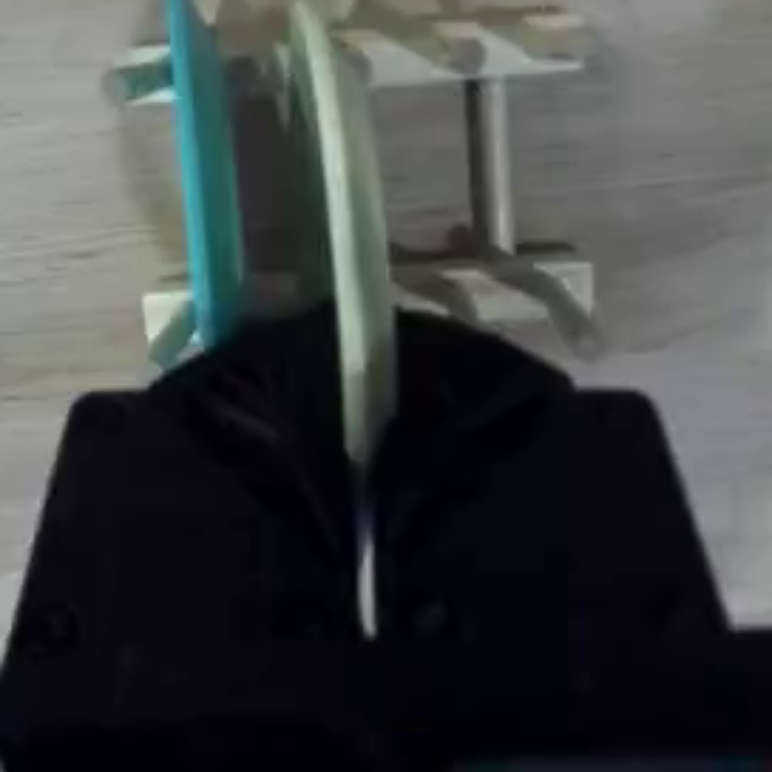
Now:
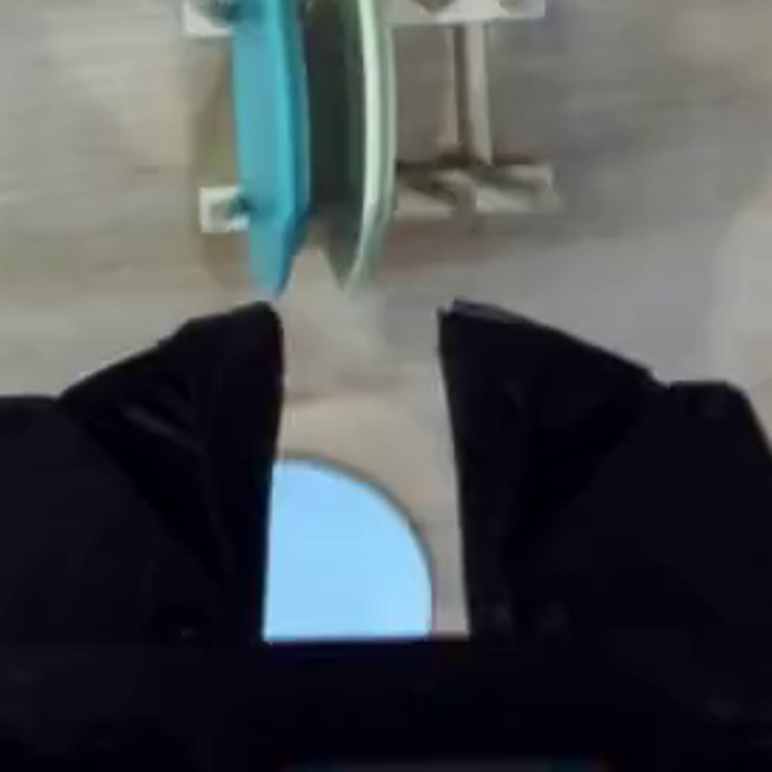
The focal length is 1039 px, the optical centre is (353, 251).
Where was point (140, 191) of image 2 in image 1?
[72, 282]
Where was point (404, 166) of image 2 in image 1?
[403, 254]
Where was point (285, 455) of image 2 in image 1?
hidden
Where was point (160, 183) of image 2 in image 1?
[97, 271]
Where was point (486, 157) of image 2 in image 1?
[506, 245]
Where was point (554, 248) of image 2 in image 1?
[592, 356]
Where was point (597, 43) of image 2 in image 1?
[656, 103]
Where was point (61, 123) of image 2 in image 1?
out of view
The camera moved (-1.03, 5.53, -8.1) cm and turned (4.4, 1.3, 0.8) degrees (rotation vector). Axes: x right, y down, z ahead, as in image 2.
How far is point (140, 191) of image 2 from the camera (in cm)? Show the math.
In image 1: (72, 282)
Lens distortion: small
With the camera's turn undone = (72, 282) rotated by (-4.4, -1.3, -0.8) degrees = (46, 367)
Disparity in y = 367 - 191 = 176 px
Pixels from centre = 367 - 251 = 116 px
Depth = (focal length * move down - pixels from centre * move ahead) / disparity = (1039 * 5.53 - 116 * (-8.1)) / 176 = (5745.67 - (-939.6)) / 176 = 6685.27 / 176 = 38.0 cm
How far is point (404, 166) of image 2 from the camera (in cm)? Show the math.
In image 1: (403, 254)
Lens distortion: small
With the camera's turn undone = (403, 254) rotated by (-4.4, -1.3, -0.8) degrees = (380, 333)
Disparity in y = 333 - 166 = 167 px
Pixels from centre = 333 - 251 = 82 px
Depth = (focal length * move down - pixels from centre * move ahead) / disparity = (1039 * 5.53 - 82 * (-8.1)) / 167 = (5745.67 - (-664.2)) / 167 = 6409.87 / 167 = 38.4 cm
